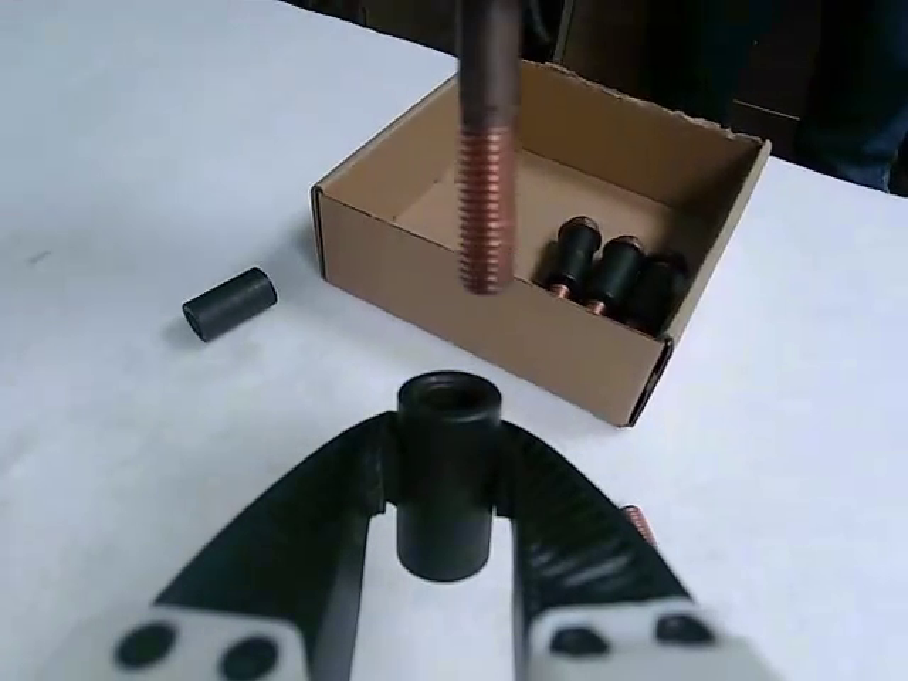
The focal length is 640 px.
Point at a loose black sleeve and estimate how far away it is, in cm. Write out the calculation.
Pixel: (230, 301)
Opposite edges: (189, 326), (271, 284)
Size in pixels = sqrt((271 - 189)**2 + (326 - 284)**2) = 92 px
Real size ~ 3.7 cm
Distance = focal length * real size / size in pixels = 640 * 3.7 / 92 = 25.7 cm
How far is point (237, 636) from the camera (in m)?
0.075
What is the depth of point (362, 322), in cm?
27.6
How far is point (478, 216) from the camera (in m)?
0.108
